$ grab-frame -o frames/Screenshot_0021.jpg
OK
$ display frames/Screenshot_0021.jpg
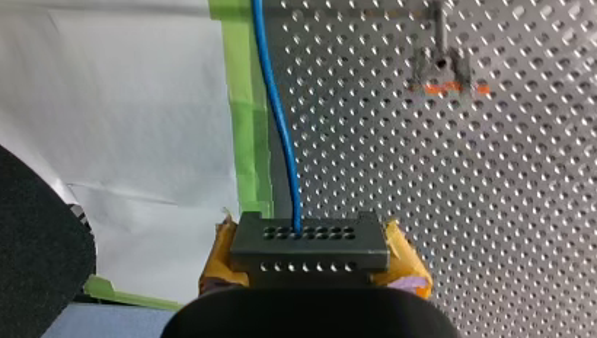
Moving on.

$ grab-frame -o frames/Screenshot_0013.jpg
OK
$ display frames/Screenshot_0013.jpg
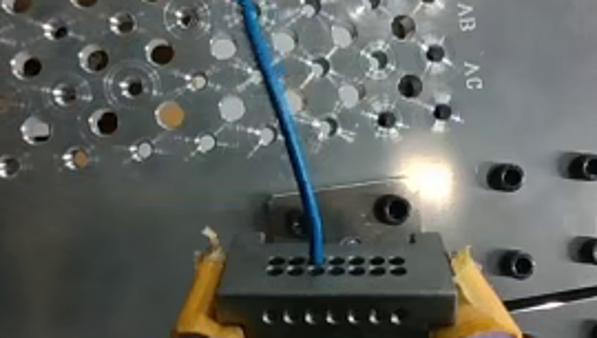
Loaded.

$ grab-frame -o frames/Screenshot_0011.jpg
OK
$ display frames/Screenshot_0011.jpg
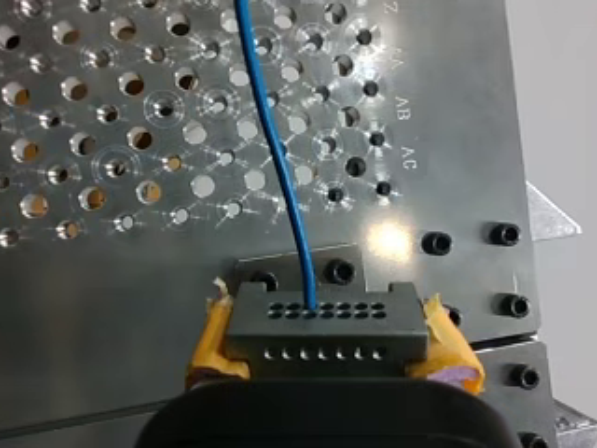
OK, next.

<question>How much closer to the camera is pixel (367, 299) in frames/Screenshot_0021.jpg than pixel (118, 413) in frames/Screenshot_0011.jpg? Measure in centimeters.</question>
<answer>13.1 centimetres</answer>
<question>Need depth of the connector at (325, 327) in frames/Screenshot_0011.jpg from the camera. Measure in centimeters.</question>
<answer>11.4 centimetres</answer>
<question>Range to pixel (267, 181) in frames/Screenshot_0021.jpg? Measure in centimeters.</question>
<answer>49.9 centimetres</answer>
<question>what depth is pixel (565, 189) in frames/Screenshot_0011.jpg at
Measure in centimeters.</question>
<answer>26.8 centimetres</answer>
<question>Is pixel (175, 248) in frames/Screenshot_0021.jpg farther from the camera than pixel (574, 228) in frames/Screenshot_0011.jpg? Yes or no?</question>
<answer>yes</answer>
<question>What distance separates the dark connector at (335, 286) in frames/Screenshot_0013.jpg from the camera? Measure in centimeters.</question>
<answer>11.5 centimetres</answer>
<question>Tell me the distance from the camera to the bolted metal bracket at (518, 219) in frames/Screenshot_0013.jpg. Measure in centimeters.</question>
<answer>23.0 centimetres</answer>
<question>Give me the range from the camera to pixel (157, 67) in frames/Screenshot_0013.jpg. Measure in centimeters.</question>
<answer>21.5 centimetres</answer>
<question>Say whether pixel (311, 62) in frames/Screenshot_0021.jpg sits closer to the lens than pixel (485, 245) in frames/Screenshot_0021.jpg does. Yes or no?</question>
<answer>yes</answer>
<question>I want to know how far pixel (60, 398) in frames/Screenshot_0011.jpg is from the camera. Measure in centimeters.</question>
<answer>20.8 centimetres</answer>
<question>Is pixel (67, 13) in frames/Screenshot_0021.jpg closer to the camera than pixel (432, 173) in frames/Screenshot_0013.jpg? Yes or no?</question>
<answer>no</answer>
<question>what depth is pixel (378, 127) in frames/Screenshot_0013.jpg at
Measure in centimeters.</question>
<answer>22.4 centimetres</answer>
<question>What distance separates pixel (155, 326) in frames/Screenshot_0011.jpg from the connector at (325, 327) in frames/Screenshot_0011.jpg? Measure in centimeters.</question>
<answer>11.6 centimetres</answer>
